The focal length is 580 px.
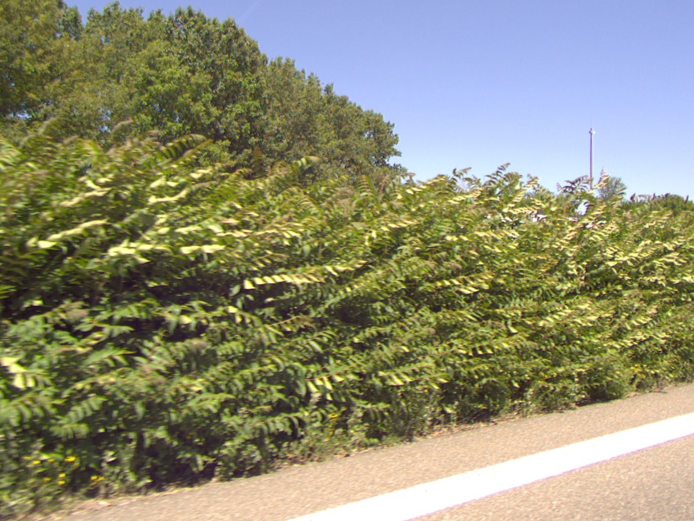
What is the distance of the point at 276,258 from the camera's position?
454cm

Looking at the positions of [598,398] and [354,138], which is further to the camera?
[354,138]

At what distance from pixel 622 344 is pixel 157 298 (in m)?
5.29

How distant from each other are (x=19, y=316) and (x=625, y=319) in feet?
21.0

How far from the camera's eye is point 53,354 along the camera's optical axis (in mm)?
3149

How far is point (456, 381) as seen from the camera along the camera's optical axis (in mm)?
5437

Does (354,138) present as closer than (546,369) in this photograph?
No

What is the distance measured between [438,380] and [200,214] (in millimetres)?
2314

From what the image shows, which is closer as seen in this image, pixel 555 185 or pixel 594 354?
pixel 594 354

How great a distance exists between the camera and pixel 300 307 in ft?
16.2

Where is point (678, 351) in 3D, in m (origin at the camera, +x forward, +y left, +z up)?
(7.80, -4.07, -1.07)

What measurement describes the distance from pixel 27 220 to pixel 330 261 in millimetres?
2609

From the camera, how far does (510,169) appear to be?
755 cm

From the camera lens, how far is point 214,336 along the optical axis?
435 centimetres

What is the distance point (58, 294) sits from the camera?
12.7 ft

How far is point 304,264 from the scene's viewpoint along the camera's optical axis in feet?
16.4

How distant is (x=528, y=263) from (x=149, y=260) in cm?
475

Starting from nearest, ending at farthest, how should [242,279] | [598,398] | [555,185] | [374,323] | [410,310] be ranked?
[242,279], [374,323], [410,310], [598,398], [555,185]

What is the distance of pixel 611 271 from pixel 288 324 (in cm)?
512

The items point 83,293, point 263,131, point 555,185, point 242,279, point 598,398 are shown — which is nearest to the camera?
point 83,293

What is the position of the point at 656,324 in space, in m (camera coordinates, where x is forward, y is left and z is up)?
(7.31, -3.58, -0.72)

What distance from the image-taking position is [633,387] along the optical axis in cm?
700

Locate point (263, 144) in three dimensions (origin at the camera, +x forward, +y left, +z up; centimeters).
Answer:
(4581, 669, 894)
